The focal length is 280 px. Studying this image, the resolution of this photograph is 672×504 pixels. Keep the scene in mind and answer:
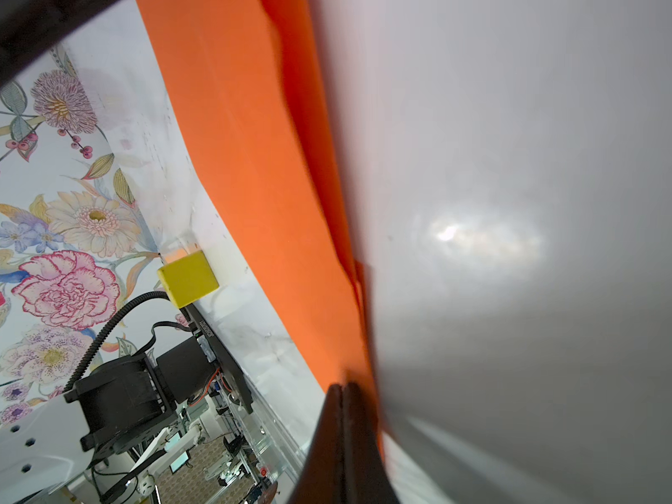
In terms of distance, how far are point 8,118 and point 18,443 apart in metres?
0.453

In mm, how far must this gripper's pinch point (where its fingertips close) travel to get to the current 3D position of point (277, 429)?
216

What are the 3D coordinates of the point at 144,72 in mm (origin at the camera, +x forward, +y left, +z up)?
(139, 96, 84)

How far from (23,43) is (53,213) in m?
0.592

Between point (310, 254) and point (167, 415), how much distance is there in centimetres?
34.4

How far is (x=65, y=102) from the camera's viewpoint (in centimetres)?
46.5

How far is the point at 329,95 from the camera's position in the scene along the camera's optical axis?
50mm

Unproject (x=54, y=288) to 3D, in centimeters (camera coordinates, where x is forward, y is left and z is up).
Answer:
(51.9, 50.6, -6.1)

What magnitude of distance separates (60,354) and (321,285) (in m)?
0.716

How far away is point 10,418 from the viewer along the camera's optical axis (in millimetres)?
522

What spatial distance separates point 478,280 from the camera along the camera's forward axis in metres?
0.044

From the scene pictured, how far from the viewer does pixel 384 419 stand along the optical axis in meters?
0.090

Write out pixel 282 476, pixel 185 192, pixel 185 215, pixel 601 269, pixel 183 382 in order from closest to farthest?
pixel 601 269, pixel 185 192, pixel 185 215, pixel 282 476, pixel 183 382

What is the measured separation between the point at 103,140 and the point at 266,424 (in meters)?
0.536

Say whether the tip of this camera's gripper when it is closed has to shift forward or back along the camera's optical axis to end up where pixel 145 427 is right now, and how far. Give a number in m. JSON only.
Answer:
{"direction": "forward", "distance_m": 0.212}

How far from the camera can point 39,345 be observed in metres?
0.526

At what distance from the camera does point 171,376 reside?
35.3 cm

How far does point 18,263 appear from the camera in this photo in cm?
48.2

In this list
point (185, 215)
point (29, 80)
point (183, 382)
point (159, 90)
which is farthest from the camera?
point (29, 80)

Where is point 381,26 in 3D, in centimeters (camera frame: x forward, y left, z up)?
(3.8, -0.6, 2.9)

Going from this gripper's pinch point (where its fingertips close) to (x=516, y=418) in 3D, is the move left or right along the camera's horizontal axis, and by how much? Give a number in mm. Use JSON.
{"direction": "right", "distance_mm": 31}

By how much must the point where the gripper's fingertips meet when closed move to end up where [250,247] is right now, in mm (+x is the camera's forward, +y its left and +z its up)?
(21, 36, 48)

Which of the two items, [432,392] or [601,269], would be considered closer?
[601,269]

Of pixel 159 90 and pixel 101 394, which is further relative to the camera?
pixel 101 394

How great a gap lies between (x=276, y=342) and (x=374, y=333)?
0.092m

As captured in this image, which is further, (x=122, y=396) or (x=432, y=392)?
(x=122, y=396)

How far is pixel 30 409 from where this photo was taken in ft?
1.767
